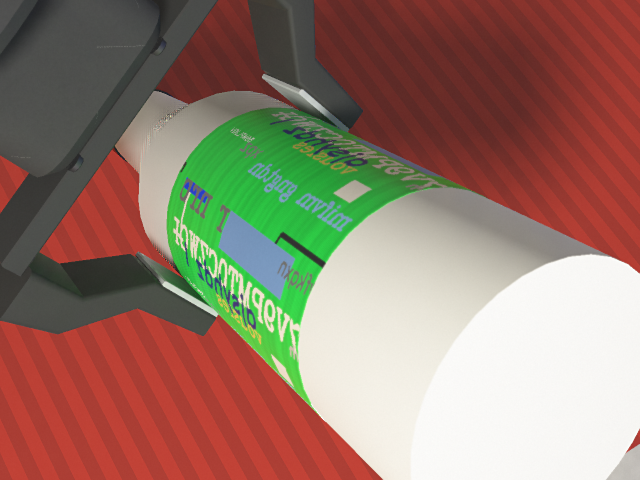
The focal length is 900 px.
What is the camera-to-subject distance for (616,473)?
4.147 feet

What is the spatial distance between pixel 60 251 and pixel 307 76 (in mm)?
205

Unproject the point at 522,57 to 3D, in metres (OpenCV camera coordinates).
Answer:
(0.099, -0.090, 0.441)

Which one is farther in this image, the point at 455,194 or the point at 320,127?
the point at 320,127

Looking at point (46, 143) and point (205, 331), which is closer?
point (46, 143)

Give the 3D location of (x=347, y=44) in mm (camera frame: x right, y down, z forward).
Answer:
(14, -97, 445)

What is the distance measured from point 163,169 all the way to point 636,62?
284 mm

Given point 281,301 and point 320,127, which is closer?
point 281,301

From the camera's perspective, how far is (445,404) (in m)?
0.150

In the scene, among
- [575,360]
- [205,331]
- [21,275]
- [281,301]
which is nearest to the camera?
[575,360]

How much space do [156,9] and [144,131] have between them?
0.090 m

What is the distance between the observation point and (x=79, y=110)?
208 millimetres

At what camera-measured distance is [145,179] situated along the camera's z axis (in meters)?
0.256

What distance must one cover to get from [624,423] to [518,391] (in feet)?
0.110

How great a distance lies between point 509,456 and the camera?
16.4 cm

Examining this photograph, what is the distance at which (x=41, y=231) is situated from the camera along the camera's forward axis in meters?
0.215

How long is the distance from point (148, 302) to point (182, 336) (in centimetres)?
15.1

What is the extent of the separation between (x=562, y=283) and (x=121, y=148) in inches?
8.05

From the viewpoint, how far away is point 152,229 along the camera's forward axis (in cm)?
25.5

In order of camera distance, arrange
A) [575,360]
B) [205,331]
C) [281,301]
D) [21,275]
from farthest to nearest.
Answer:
[205,331] > [21,275] > [281,301] > [575,360]

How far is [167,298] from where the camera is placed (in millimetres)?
238

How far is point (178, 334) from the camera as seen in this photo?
15.13 inches

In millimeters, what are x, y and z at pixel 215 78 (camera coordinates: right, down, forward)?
(-51, -78, 437)
